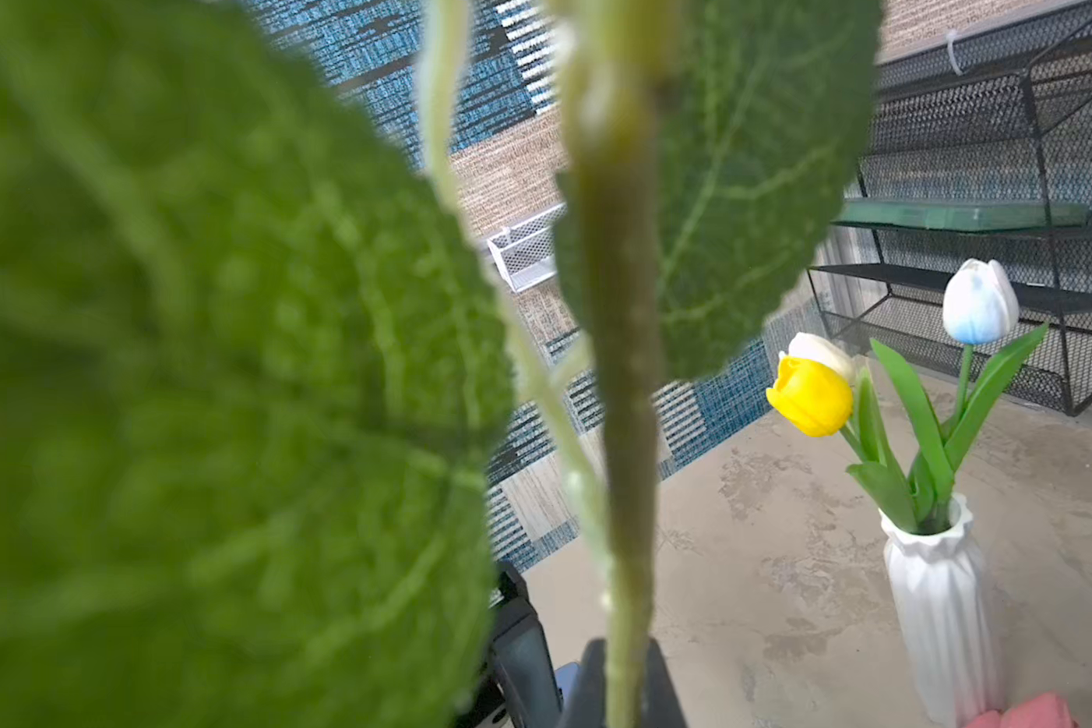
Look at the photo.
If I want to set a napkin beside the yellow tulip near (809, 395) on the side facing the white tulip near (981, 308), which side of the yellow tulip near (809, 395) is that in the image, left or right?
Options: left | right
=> right
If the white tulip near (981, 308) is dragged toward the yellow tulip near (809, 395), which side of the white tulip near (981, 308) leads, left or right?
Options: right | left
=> left
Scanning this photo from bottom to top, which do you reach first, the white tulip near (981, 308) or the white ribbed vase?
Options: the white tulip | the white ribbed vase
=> the white ribbed vase
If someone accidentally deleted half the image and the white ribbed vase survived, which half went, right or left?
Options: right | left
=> left
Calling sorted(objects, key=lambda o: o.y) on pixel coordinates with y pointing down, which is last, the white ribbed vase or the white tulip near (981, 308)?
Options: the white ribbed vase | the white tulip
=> the white ribbed vase
